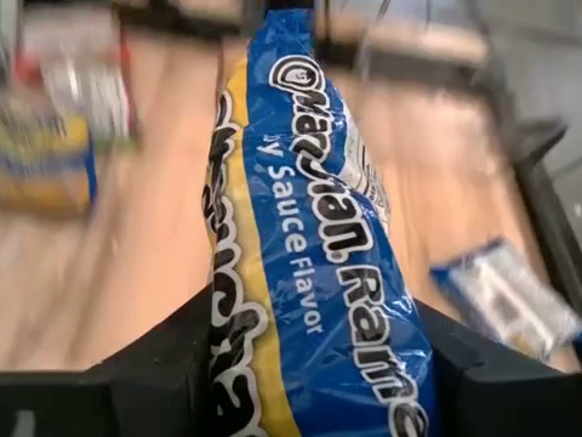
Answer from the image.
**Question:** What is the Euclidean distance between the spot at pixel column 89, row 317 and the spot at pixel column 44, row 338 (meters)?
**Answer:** That's roughly 0.041 meters.

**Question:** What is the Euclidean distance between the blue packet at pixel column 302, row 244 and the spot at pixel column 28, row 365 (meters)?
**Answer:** That's roughly 0.359 meters.

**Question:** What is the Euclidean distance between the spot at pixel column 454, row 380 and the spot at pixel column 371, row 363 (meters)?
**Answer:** That's roughly 0.013 meters.

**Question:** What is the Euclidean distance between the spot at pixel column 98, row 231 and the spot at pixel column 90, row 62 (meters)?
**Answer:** That's roughly 0.245 meters.

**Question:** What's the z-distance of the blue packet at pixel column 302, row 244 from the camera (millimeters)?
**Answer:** Roughly 79 millimeters from the viewpoint.

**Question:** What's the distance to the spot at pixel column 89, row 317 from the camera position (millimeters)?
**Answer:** Close to 357 millimeters.

